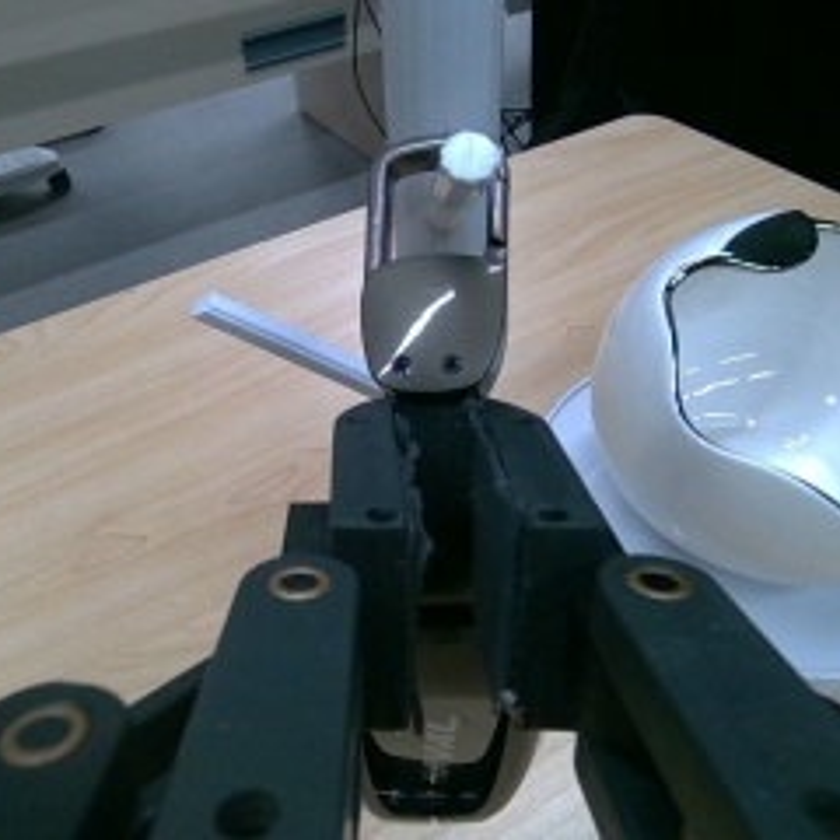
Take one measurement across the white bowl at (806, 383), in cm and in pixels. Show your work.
True size ≈ 11.9 cm
Edge pixels: (805, 218), (805, 582)
Apparent size = 582 - 218 = 364 px
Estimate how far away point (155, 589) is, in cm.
30.5
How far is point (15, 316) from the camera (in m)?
1.431
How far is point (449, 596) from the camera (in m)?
0.103
